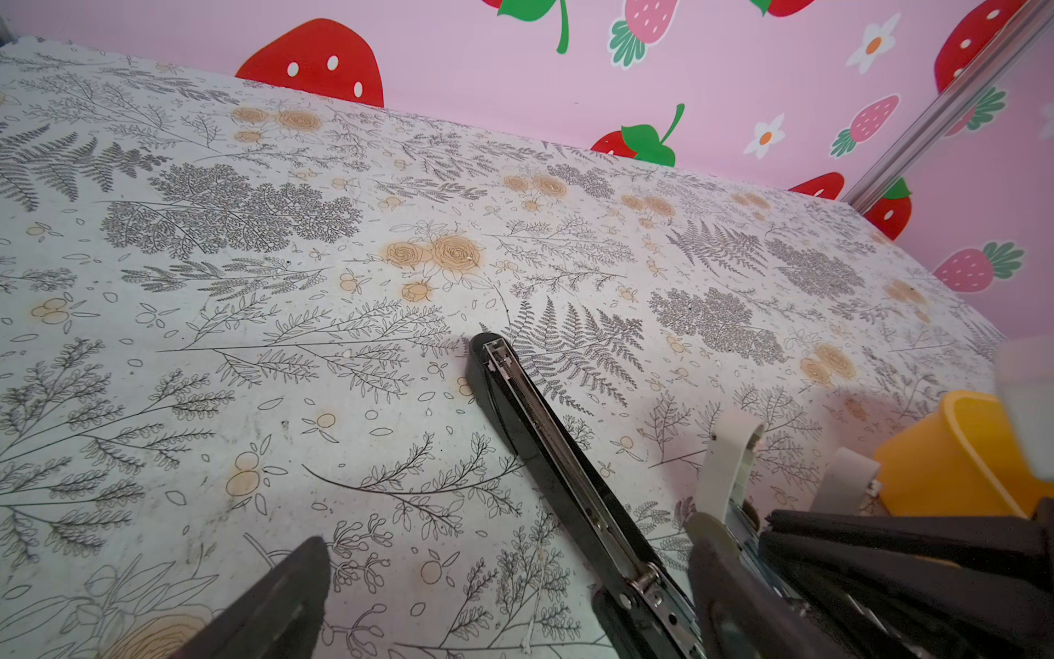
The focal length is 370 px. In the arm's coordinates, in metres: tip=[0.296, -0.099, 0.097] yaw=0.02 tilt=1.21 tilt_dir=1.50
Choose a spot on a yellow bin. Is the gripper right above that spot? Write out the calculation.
Yellow bin: pixel (928, 470)
Spot straight below the gripper: (461, 617)
Offset right in the image: about 0.280 m
Offset up in the image: about 0.070 m
Image right, in the arm's axes = (cos(yaw), sin(yaw)) = (cos(0.02), sin(0.02)) = (1.000, 0.020)
Image up, in the arm's axes = (-sin(yaw), cos(yaw)) = (-0.020, 1.000)
Move = offset right * image right + offset up * image up = 0.280 * (1.000, 0.020) + 0.070 * (-0.020, 1.000) = (0.279, 0.076) m
Goal = tip + move = (0.296, -0.099) + (0.279, 0.076) = (0.575, -0.023) m
Distance to move = sqrt(0.279^2 + 0.076^2) = 0.289 m
Lined up (within 0.02 m)? 0.289 >= 0.02, so no
